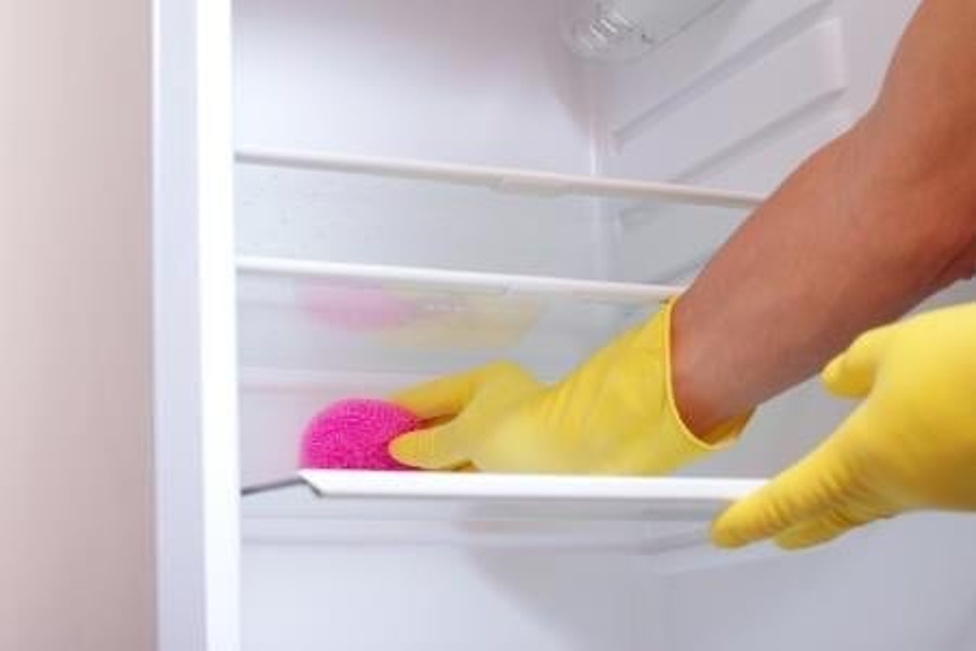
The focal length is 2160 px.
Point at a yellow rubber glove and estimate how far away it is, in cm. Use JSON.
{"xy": [560, 413], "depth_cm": 142.9}
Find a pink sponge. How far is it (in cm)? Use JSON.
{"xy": [356, 435], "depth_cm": 155.3}
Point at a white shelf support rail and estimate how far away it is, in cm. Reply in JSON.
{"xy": [502, 179], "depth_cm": 145.5}
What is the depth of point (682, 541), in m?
1.730
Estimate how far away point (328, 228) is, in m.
1.507
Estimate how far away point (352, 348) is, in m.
1.583
